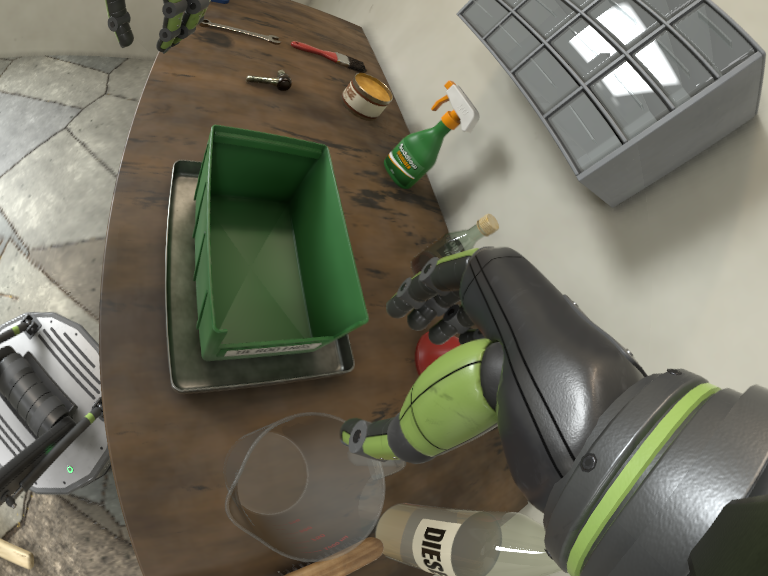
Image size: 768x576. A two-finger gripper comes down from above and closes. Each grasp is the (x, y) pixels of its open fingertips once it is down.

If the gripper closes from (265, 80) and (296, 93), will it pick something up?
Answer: No

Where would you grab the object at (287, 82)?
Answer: [[270, 76], [292, 96]]

